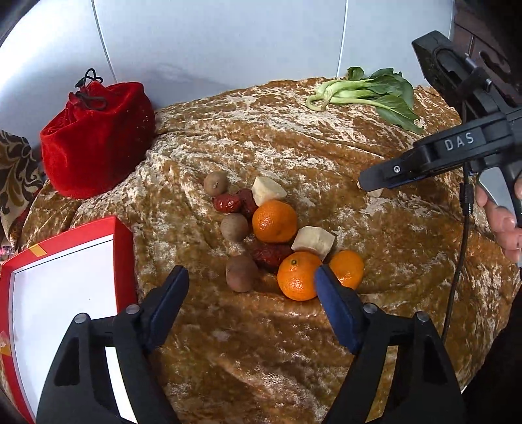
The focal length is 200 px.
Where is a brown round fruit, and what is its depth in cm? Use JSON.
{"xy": [241, 268], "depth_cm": 13.5}
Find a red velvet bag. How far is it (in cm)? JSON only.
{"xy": [102, 134], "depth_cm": 14.7}
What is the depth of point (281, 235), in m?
0.147
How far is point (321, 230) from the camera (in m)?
0.140
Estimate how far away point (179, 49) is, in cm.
20.7
